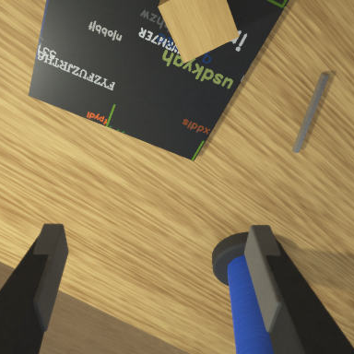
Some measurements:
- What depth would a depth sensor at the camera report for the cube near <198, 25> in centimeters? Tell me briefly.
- 22.5 cm from the camera.
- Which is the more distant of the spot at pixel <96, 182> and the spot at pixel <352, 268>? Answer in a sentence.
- My answer is the spot at pixel <352, 268>.
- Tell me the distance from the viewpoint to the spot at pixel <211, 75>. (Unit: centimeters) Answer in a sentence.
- I'd estimate 28.7 cm.
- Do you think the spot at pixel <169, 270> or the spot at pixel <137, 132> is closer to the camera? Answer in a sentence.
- The spot at pixel <137, 132> is closer.
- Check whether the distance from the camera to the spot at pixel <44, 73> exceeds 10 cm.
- yep
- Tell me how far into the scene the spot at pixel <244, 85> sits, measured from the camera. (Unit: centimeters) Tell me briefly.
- 30.2 cm.
